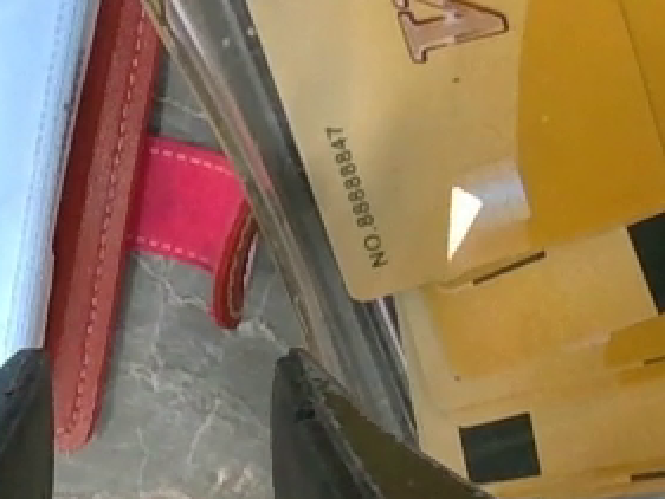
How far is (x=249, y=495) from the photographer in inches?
7.92

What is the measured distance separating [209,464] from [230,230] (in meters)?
0.047

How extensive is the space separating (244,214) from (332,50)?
0.129ft

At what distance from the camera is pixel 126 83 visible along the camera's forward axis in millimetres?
183

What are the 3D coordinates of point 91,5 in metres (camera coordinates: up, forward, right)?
(0.042, 0.173, -0.042)

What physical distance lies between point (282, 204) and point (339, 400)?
0.072 meters

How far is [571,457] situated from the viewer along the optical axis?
0.171 metres

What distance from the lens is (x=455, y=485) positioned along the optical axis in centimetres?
9.8

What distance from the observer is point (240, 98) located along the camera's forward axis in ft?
0.609

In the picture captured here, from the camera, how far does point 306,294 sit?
0.192 m

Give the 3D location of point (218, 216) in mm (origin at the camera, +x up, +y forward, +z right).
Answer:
(6, 189, -22)

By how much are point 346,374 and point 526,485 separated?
3.9 cm

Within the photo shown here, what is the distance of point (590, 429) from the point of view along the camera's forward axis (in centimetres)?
17.0

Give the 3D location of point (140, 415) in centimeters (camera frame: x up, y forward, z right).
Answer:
(-3.3, 19.7, -3.8)

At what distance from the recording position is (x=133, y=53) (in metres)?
0.183

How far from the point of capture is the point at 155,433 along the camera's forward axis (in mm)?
198

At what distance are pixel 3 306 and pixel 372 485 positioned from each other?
4.15 inches
